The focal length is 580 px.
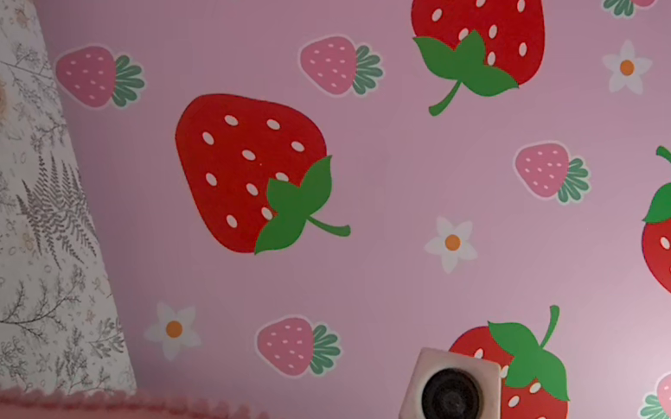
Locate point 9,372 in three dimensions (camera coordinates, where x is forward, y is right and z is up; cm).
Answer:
(46.4, -22.4, -11.0)

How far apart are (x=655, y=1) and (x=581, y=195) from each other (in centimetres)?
25.1

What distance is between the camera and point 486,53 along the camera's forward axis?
69.3 cm

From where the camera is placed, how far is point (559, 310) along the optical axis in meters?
0.677

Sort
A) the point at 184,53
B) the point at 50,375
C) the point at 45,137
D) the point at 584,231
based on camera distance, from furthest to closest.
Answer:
the point at 184,53 → the point at 584,231 → the point at 45,137 → the point at 50,375

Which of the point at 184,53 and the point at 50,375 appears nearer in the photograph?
the point at 50,375

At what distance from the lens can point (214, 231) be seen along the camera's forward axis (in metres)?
0.711

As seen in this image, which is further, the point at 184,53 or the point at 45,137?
the point at 184,53

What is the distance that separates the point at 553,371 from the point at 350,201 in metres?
0.318

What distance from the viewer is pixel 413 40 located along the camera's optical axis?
2.296 ft

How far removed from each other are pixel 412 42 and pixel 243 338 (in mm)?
382

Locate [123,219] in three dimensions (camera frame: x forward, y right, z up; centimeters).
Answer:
(71.9, -22.9, -1.3)

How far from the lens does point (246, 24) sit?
0.715 metres

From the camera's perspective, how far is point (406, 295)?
69.2 centimetres

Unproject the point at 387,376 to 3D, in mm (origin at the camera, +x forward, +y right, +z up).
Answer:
(691, 68, -189)

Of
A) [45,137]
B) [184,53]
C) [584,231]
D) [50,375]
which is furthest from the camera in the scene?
[184,53]

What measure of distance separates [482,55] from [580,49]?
125mm

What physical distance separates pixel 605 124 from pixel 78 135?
0.618m

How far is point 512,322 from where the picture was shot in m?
0.681

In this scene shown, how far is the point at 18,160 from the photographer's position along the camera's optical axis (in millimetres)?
552

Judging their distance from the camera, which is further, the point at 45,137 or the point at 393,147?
the point at 393,147

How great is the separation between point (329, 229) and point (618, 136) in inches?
14.72

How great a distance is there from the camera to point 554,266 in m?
0.678
